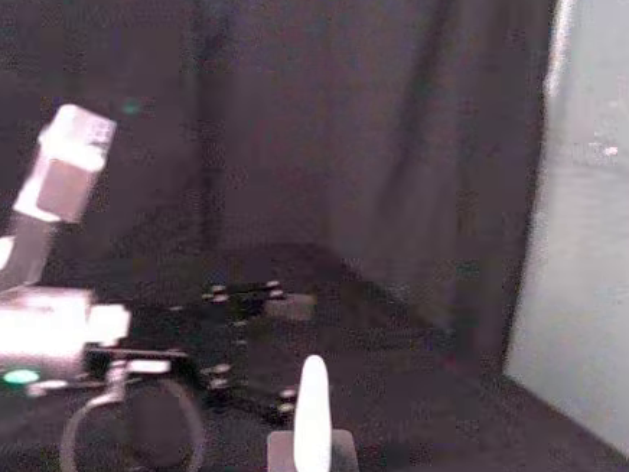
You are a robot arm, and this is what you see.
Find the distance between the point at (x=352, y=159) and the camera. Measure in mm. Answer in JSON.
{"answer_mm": 855}
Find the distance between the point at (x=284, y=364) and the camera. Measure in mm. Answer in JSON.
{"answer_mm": 564}
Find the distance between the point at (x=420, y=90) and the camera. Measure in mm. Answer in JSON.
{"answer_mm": 826}
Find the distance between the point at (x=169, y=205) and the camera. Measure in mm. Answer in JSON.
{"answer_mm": 784}
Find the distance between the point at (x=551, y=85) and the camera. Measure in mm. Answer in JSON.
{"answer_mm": 825}
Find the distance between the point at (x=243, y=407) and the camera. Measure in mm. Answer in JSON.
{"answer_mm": 346}
